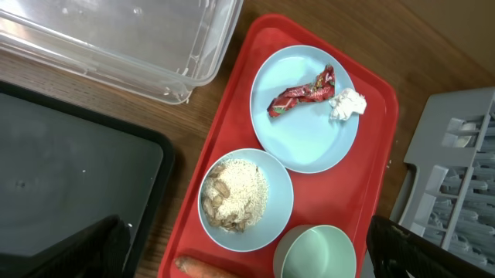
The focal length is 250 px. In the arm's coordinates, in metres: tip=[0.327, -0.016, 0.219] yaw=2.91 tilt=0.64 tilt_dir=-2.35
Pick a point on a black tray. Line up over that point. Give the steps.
Black tray: pixel (87, 163)
Going straight down, the gripper lands at: (179, 179)
Offset right in the image ≈ -0.100 m
Offset up in the image ≈ 0.021 m
Image right, in the arm's axes = (cos(yaw), sin(yaw)) = (cos(2.91), sin(2.91)) = (-0.973, 0.230)
Image up, in the arm's axes = (-sin(yaw), cos(yaw)) = (-0.230, -0.973)
Move = offset right × image right + offset up × image up = -0.100 × (-0.973, 0.230) + 0.021 × (-0.230, -0.973) = (0.092, -0.043) m
Goal = tip + move = (0.327, -0.016) + (0.092, -0.043) = (0.419, -0.059) m
Distance to move = √(0.092² + (-0.043)²) = 0.102 m
Lined up before moving (within 0.02 m)? 0.102 ≥ 0.02, so no
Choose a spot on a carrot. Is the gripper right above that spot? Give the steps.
Carrot: pixel (188, 262)
Going straight down, the gripper lands at: (179, 179)
Offset right in the image ≈ 0.010 m
Offset up in the image ≈ -0.095 m
Image right, in the arm's axes = (cos(yaw), sin(yaw)) = (cos(2.91), sin(2.91)) = (-0.973, 0.230)
Image up, in the arm's axes = (-sin(yaw), cos(yaw)) = (-0.230, -0.973)
Move = offset right × image right + offset up × image up = 0.010 × (-0.973, 0.230) + (-0.095) × (-0.230, -0.973) = (0.012, 0.095) m
Goal = tip + move = (0.327, -0.016) + (0.012, 0.095) = (0.339, 0.079) m
Distance to move = √(0.012² + 0.095²) = 0.096 m
Lined up (within 0.02 m)? 0.096 ≥ 0.02, so no
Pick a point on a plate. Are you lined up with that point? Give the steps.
Plate: pixel (306, 139)
Going straight down, the gripper lands at: (179, 179)
Offset right in the image ≈ 0.182 m
Offset up in the image ≈ 0.057 m
Image right, in the arm's axes = (cos(yaw), sin(yaw)) = (cos(2.91), sin(2.91)) = (-0.973, 0.230)
Image up, in the arm's axes = (-sin(yaw), cos(yaw)) = (-0.230, -0.973)
Move = offset right × image right + offset up × image up = 0.182 × (-0.973, 0.230) + 0.057 × (-0.230, -0.973) = (-0.190, -0.014) m
Goal = tip + move = (0.327, -0.016) + (-0.190, -0.014) = (0.137, -0.030) m
Distance to move = √((-0.190)² + (-0.014)²) = 0.191 m
Lined up (within 0.02 m)? 0.191 ≥ 0.02, so no
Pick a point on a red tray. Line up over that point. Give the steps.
Red tray: pixel (336, 193)
Going straight down, the gripper lands at: (179, 179)
Offset right in the image ≈ 0.241 m
Offset up in the image ≈ -0.027 m
Image right, in the arm's axes = (cos(yaw), sin(yaw)) = (cos(2.91), sin(2.91)) = (-0.973, 0.230)
Image up, in the arm's axes = (-sin(yaw), cos(yaw)) = (-0.230, -0.973)
Move = offset right × image right + offset up × image up = 0.241 × (-0.973, 0.230) + (-0.027) × (-0.230, -0.973) = (-0.228, 0.082) m
Goal = tip + move = (0.327, -0.016) + (-0.228, 0.082) = (0.099, 0.066) m
Distance to move = √((-0.228)² + 0.082²) = 0.242 m
Lined up before moving (within 0.02 m)? 0.242 ≥ 0.02, so no
